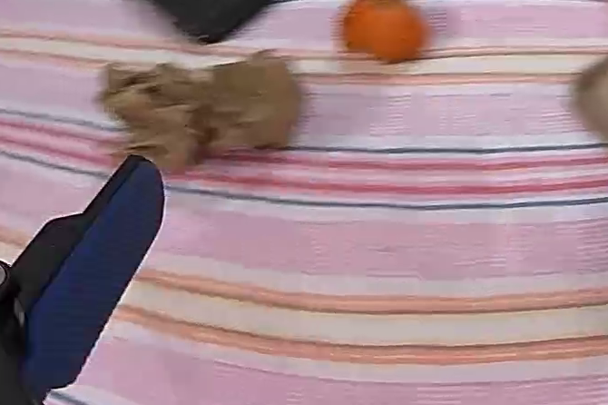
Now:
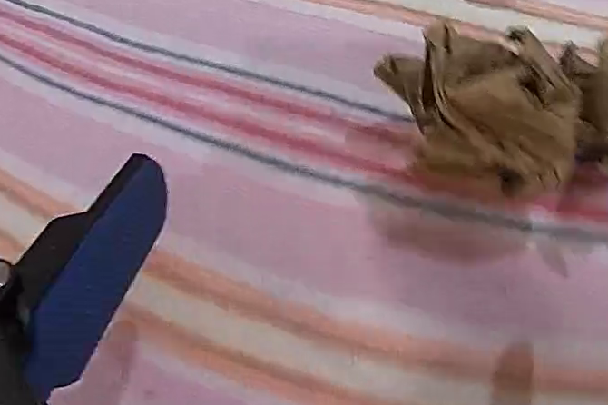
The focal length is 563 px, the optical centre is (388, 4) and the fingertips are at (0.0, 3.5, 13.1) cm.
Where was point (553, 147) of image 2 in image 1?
[175, 133]
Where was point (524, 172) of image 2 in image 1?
[158, 148]
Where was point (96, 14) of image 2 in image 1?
out of view
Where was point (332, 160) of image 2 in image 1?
[82, 160]
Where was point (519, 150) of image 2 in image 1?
[158, 136]
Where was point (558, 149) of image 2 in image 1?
[179, 134]
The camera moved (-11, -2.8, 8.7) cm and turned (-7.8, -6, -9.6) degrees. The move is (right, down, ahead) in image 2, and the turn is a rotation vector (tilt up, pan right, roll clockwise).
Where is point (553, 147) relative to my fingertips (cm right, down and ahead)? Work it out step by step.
Same point in image 1: (175, 133)
Lens distortion: too large to triangulate
Depth by eye ≈ 13.7 cm
Right of the camera ≈ 4.2 cm
Down from the camera ≈ 3.7 cm
From the fingertips = (right, down, depth) − fingertips = (4.2, 3.7, 13.7) − (0.0, 3.5, 13.1) = (4.2, 0.2, 0.6) cm
Would the fingertips close on that exact spot? maybe
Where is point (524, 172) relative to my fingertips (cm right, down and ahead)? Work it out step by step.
Same point in image 1: (158, 148)
Lens distortion: too large to triangulate
Depth by eye ≈ 13.6 cm
Right of the camera ≈ 3.5 cm
Down from the camera ≈ 4.3 cm
From the fingertips = (right, down, depth) − fingertips = (3.5, 4.3, 13.6) − (0.0, 3.5, 13.1) = (3.5, 0.8, 0.5) cm
Would the fingertips close on that exact spot? maybe
